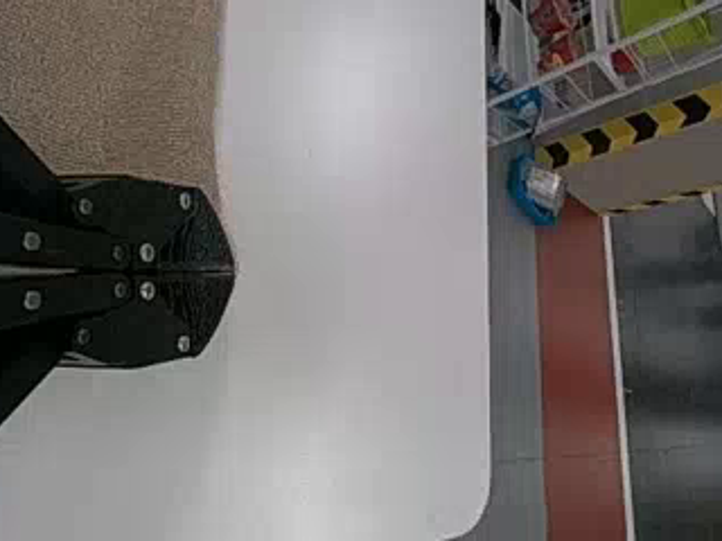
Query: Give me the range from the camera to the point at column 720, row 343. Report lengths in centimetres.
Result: 455.9 centimetres
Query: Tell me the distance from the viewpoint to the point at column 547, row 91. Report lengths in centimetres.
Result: 154.5 centimetres
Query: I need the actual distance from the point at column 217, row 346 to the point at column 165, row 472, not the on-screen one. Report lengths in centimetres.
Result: 5.8 centimetres
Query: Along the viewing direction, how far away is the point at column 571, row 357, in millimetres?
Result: 2289 millimetres
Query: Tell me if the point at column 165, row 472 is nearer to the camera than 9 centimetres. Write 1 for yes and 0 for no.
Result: 0
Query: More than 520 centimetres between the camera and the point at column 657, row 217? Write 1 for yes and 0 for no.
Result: 0
